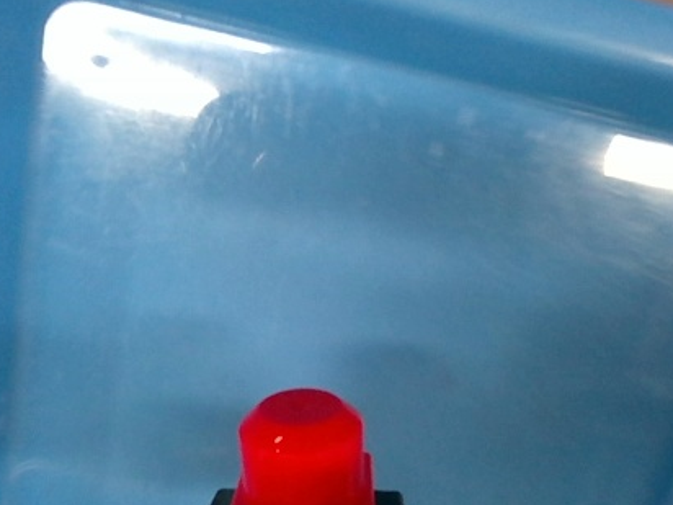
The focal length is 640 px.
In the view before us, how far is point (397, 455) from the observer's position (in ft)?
0.649

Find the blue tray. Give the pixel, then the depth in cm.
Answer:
(472, 241), 18.4 cm

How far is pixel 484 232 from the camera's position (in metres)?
0.183

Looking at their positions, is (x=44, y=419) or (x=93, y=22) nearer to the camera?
(x=93, y=22)

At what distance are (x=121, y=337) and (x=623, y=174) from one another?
153 millimetres

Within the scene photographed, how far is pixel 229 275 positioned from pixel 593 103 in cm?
11.1

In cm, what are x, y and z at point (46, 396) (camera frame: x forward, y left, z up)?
(18.9, 8.8, -4.4)

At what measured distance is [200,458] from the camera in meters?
0.196

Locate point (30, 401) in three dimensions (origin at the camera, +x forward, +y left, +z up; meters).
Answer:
(0.189, 0.093, -0.045)

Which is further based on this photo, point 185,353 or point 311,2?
point 185,353

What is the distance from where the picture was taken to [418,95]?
0.571 ft

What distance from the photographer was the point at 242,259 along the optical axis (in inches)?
7.18

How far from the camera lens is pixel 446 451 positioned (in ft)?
0.651

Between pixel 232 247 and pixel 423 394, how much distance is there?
0.074m

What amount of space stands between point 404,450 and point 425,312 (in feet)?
0.152

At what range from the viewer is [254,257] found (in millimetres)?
182

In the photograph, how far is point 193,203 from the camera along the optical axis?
0.586 ft

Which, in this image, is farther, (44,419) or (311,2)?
(44,419)
